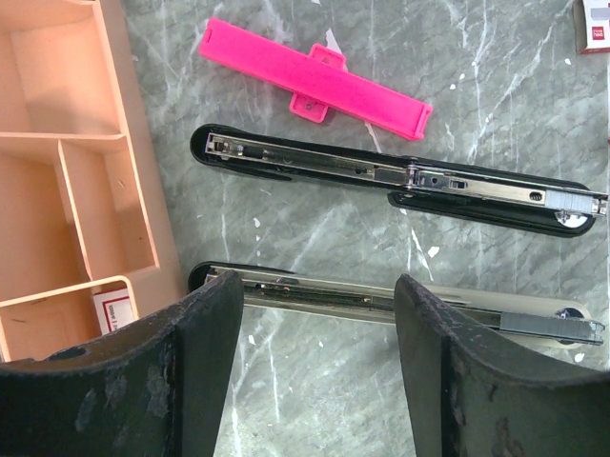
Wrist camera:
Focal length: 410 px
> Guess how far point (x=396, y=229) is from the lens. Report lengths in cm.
29.4
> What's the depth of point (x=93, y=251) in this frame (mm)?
235
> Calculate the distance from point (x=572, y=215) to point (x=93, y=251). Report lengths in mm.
318
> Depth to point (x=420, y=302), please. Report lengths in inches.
4.3
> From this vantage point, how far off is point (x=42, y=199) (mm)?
256
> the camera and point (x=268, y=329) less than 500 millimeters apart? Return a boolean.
true
